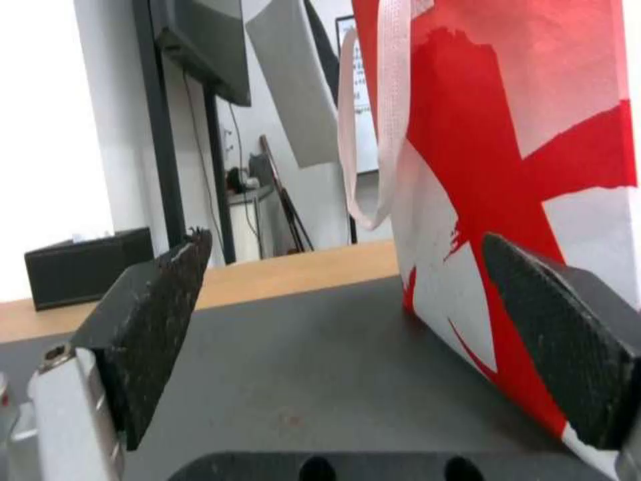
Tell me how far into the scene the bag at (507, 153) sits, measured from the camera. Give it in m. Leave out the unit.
0.192
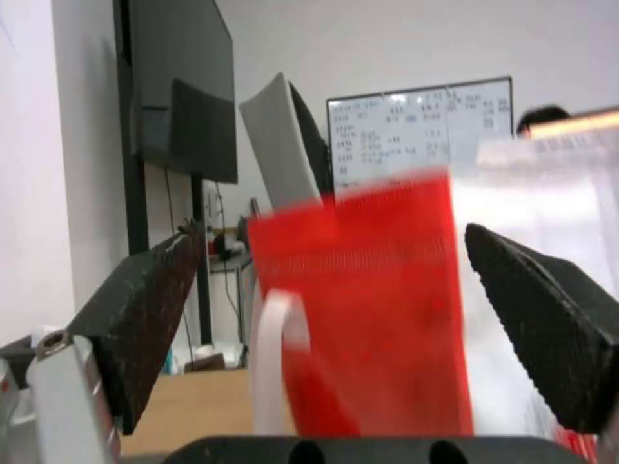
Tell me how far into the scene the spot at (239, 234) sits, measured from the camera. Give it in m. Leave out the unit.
2.645
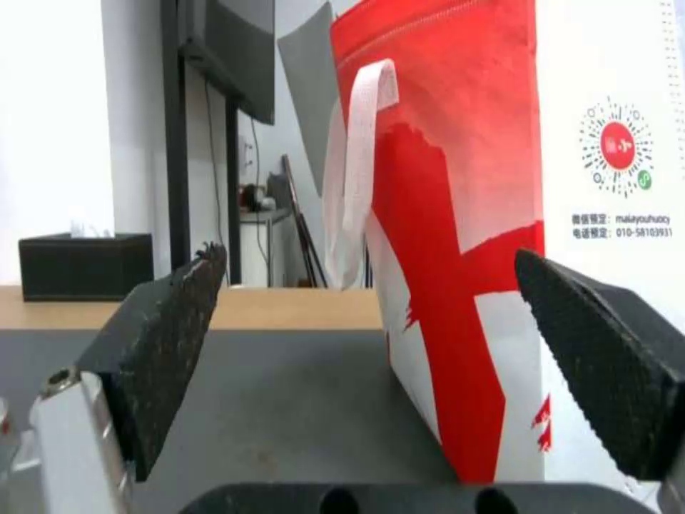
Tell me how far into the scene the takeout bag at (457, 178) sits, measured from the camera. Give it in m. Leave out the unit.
0.222
